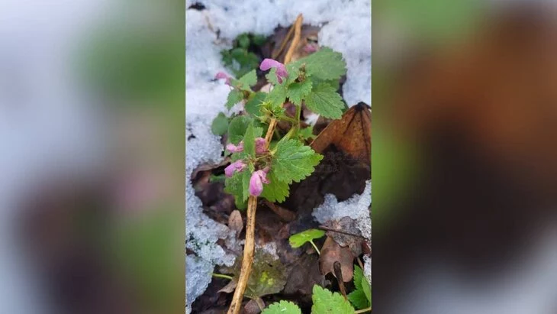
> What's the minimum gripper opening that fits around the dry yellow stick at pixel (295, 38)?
0.5 cm
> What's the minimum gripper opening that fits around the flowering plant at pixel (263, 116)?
8.5 cm
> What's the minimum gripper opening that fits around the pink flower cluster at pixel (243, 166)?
2.9 cm
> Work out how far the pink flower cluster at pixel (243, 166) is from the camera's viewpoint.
32.5 cm
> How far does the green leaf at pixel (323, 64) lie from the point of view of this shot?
34.4 cm
